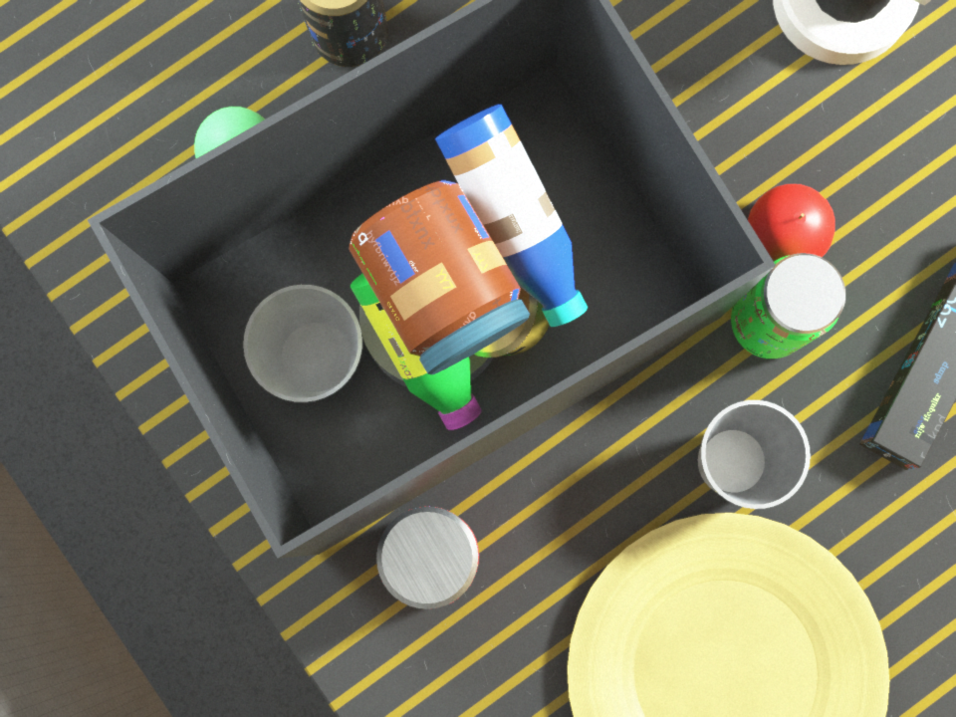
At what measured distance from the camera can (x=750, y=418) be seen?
41.98 inches

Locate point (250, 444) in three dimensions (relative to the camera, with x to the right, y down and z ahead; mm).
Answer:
(-171, 65, 1027)

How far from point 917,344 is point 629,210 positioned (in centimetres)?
25.6

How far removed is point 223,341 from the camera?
112.3cm

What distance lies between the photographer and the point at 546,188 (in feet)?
3.735

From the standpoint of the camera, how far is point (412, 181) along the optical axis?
1140mm

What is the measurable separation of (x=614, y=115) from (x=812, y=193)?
0.170 metres

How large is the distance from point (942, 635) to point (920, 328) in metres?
0.248

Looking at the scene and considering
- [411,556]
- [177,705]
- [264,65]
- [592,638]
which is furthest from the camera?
[177,705]

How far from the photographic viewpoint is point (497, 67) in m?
1.074

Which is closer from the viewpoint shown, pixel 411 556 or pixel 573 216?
pixel 411 556

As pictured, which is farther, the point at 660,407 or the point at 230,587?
the point at 230,587

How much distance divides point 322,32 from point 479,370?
11.64 inches

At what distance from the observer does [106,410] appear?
176.2 centimetres

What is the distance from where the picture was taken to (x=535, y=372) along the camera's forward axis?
1118 millimetres

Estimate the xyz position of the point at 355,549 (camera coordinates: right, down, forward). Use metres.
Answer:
(-0.099, 0.154, 1.104)

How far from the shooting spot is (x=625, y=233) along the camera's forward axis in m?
1.133
